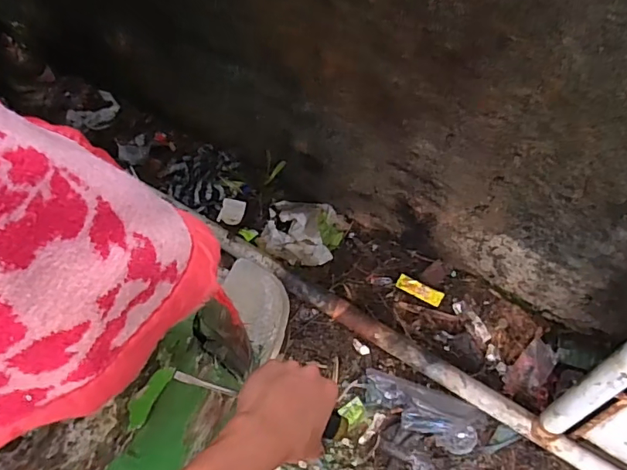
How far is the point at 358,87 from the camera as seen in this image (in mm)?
1016

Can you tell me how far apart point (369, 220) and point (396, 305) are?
0.816 feet

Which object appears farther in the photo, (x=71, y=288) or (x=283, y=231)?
(x=283, y=231)

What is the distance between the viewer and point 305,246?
1.421 m

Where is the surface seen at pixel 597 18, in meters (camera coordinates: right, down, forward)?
(0.368, -0.282, 0.655)

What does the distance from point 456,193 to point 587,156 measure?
1.068 feet

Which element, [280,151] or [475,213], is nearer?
[475,213]

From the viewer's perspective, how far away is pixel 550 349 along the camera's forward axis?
121.2cm

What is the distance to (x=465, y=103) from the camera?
880mm

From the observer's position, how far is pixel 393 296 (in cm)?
133.8

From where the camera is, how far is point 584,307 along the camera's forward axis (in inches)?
45.04

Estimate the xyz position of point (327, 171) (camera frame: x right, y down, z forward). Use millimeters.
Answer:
(37, -171, 1351)

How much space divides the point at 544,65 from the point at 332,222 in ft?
2.595

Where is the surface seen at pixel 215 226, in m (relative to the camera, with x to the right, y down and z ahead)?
(-0.276, -0.025, 1.394)

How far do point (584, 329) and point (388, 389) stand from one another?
0.496 m

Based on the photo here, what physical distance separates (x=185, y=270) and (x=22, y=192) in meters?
0.105

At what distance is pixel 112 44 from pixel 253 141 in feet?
1.685

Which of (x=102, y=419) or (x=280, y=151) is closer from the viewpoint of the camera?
(x=102, y=419)

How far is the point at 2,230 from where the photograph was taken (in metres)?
0.207

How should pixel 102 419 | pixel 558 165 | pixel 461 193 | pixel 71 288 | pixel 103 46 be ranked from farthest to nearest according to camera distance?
1. pixel 103 46
2. pixel 461 193
3. pixel 558 165
4. pixel 102 419
5. pixel 71 288

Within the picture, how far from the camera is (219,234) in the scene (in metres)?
1.376

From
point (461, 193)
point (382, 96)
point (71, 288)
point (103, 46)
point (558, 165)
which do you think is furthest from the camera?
point (103, 46)

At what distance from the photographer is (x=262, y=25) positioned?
40.35 inches
